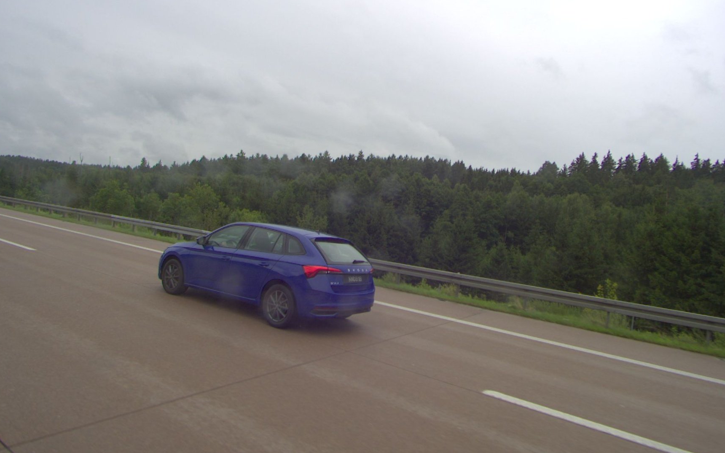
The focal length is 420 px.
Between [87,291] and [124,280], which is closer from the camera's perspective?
[87,291]

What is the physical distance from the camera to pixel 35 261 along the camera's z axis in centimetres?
918

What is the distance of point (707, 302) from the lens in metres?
33.2

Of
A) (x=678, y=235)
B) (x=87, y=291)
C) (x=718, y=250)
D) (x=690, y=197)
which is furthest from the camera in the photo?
(x=690, y=197)

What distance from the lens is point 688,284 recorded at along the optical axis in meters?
34.7

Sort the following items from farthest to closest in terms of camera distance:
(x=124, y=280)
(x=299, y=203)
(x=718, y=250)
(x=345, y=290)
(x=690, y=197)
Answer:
1. (x=299, y=203)
2. (x=690, y=197)
3. (x=718, y=250)
4. (x=124, y=280)
5. (x=345, y=290)

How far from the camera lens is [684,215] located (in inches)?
1459

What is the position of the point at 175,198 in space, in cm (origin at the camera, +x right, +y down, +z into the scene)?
(-2895, -413, 6540)

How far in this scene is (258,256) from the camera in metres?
6.47

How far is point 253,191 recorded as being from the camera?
73999 mm

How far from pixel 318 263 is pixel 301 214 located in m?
55.9

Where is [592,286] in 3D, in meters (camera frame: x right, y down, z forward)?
(26.77, 6.71, 47.51)

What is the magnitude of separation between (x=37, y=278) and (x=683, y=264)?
144 feet

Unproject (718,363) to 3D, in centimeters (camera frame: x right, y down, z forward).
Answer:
(688, 255, 780)

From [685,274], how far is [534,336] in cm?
3860

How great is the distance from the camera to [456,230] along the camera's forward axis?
58.3 m

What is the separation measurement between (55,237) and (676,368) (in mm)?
17929

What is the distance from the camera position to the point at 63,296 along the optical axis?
6309 mm

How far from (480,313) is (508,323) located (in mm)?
952

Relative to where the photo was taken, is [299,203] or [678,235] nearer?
[678,235]

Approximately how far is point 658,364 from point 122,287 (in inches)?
378

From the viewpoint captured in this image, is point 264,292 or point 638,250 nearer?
point 264,292

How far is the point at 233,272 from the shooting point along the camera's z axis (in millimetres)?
6659
